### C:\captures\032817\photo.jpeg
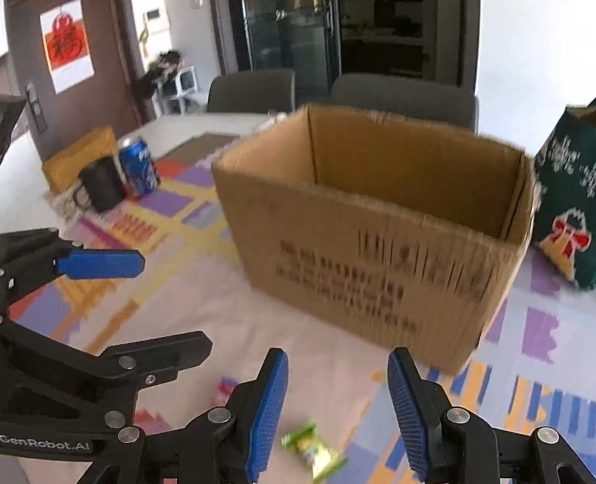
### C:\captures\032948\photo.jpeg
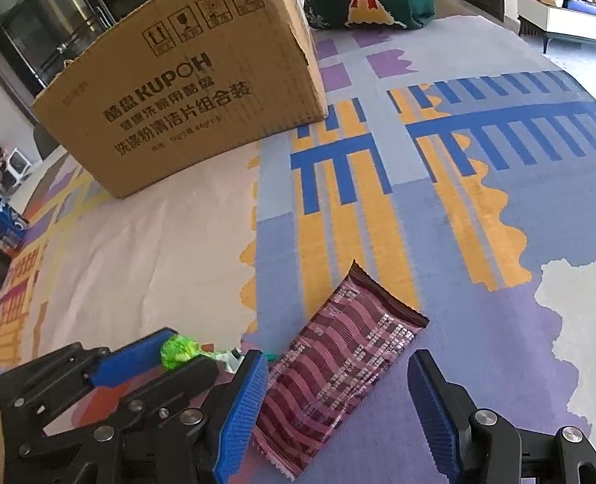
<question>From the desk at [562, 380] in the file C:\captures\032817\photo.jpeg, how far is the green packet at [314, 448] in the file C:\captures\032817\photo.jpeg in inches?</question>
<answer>9.0 inches</answer>
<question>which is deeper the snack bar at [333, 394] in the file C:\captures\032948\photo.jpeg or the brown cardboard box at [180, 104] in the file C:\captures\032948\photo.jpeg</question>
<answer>The brown cardboard box</answer>
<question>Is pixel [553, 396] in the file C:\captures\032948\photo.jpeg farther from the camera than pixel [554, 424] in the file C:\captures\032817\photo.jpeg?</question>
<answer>No</answer>
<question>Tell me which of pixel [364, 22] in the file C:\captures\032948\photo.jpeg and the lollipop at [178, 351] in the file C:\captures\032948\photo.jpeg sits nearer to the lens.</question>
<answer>The lollipop at [178, 351] in the file C:\captures\032948\photo.jpeg</answer>
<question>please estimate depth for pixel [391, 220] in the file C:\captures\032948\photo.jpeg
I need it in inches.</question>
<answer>6.5 inches</answer>
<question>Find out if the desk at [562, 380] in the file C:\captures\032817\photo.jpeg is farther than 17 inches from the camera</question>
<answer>No</answer>
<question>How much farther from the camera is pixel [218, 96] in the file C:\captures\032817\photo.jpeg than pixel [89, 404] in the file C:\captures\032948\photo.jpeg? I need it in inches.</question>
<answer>32.8 inches</answer>
